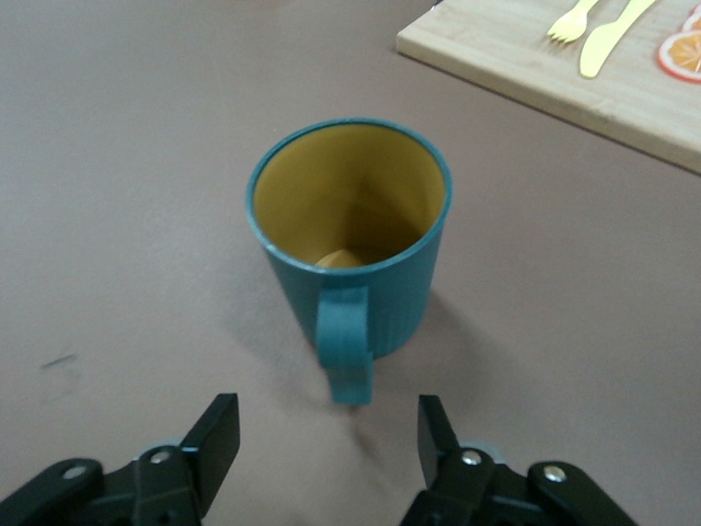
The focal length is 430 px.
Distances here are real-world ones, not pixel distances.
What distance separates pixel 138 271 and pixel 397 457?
0.196m

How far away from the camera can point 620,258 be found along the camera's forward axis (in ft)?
0.834

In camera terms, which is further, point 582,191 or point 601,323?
point 582,191

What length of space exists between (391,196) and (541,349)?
0.375ft

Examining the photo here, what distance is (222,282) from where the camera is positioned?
10.38 inches

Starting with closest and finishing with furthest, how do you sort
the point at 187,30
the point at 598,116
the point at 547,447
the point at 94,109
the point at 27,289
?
the point at 547,447, the point at 27,289, the point at 598,116, the point at 94,109, the point at 187,30

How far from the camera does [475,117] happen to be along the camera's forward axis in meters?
0.333

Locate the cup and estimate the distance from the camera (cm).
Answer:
(351, 236), 25.7 cm

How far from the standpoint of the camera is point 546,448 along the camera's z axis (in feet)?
0.654

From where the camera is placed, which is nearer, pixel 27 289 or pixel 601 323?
pixel 601 323

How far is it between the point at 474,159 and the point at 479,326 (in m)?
0.133

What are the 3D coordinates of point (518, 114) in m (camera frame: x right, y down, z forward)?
(0.129, -0.120, 0.331)

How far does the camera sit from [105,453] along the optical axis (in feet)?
0.695

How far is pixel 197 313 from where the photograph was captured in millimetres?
252

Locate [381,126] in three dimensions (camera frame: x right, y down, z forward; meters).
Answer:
(0.013, -0.064, 0.192)

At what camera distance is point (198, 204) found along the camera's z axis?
0.987ft

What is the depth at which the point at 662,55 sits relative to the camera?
0.329 m

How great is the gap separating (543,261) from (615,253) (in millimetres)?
44
